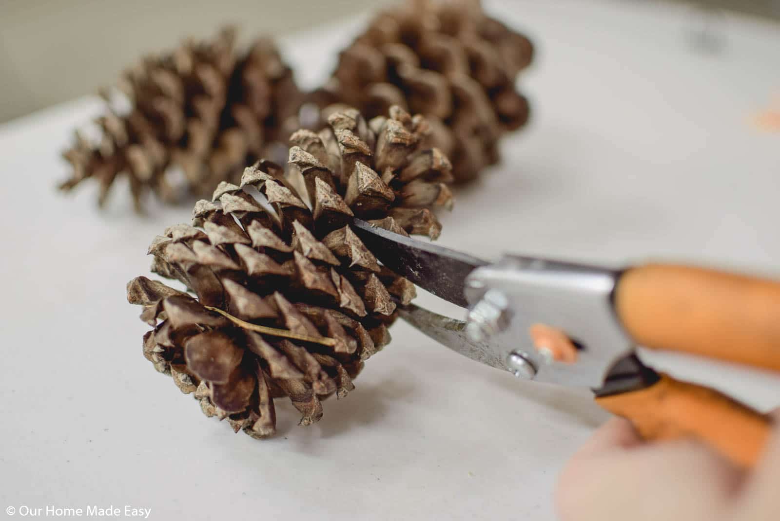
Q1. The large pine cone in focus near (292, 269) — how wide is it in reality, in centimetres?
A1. 6.1 centimetres.

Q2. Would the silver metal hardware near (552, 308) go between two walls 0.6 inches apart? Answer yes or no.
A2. No.

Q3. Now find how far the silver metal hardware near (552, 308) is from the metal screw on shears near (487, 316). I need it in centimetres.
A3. 1.8 centimetres.

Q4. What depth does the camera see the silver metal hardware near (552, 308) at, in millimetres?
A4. 228 millimetres.

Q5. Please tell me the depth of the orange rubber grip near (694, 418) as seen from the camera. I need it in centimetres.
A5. 22.7 centimetres.

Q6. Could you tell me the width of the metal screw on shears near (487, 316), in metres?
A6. 0.009 metres.

